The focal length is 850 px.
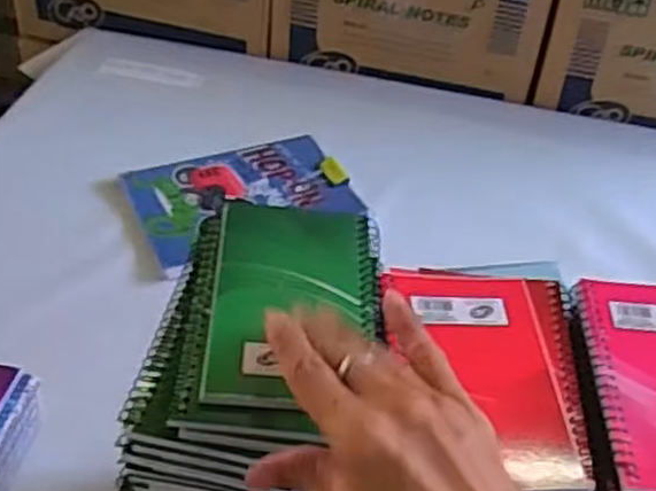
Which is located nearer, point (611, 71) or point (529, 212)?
point (529, 212)

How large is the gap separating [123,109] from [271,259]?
60.1 centimetres

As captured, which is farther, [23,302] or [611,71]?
[611,71]

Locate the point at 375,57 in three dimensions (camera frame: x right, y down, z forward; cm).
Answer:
(6.4, -24.4, 110.1)

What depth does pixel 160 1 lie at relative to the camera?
1138mm

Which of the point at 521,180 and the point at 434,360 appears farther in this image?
the point at 521,180

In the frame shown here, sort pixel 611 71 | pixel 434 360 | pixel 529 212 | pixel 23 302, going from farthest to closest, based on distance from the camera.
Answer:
1. pixel 611 71
2. pixel 529 212
3. pixel 23 302
4. pixel 434 360

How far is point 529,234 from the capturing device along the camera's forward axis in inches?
35.74

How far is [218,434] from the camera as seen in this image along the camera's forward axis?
384mm

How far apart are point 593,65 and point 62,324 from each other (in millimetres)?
694

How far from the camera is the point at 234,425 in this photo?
1.259 ft

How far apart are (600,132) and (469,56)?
19.2cm

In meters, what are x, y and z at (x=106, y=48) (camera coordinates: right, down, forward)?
(-0.286, -0.257, 1.132)

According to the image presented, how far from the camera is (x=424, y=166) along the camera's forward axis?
3.154 ft

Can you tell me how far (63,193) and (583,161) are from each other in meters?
0.587

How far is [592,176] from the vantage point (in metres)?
0.985

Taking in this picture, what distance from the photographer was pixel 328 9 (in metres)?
1.075

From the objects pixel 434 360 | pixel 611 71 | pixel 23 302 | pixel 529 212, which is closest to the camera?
pixel 434 360

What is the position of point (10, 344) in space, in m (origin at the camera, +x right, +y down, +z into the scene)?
(-0.274, 0.086, 0.761)

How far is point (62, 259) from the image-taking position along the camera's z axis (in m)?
0.826

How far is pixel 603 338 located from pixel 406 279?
10.7 cm

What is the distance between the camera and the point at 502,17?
1.027 meters
